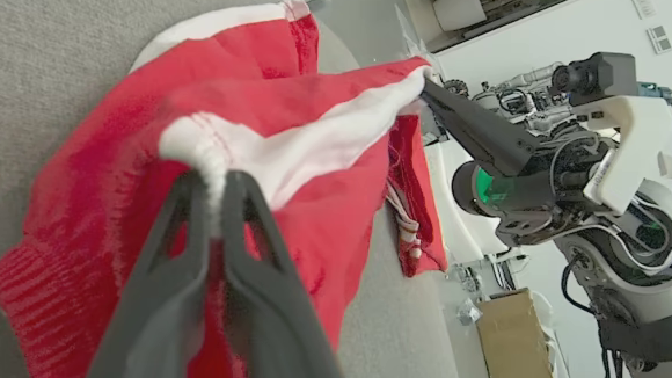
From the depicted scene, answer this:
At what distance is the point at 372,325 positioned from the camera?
40.5 cm

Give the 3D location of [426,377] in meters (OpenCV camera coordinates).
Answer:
(0.073, 0.156, 0.510)

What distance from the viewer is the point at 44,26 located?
177mm

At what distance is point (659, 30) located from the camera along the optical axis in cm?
388.2

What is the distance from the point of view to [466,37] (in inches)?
176.55

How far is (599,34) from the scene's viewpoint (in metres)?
4.013

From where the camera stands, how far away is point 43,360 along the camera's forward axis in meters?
0.122

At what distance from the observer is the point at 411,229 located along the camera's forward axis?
526 millimetres

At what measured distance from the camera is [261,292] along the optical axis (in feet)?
0.259

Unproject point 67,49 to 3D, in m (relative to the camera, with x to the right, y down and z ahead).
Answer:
(-0.094, -0.050, 0.185)

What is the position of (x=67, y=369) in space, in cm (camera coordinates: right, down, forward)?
(-6.0, 4.2, 12.1)

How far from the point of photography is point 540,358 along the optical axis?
2.667 metres
